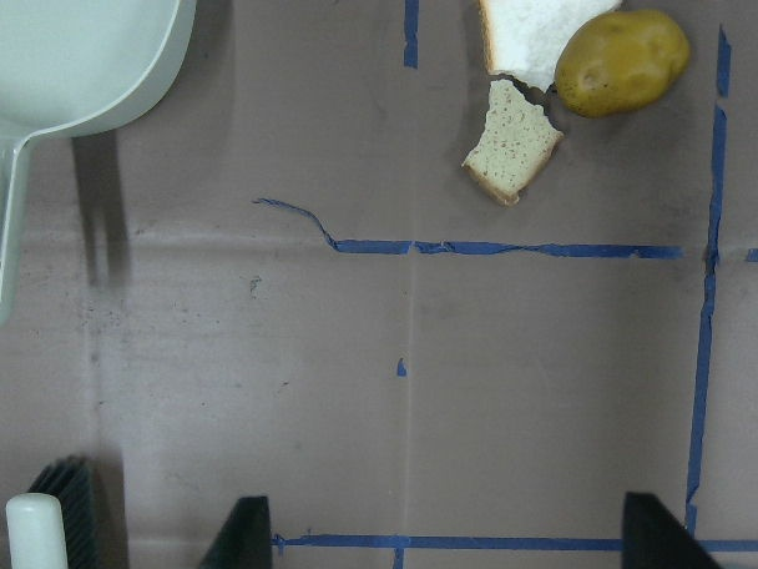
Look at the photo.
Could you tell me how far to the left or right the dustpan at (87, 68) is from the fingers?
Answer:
Close to 24.7 centimeters to the left.
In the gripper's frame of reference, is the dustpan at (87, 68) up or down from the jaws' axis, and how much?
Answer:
It's 19.9 centimeters up in the gripper's frame.
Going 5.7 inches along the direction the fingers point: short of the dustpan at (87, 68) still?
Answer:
yes
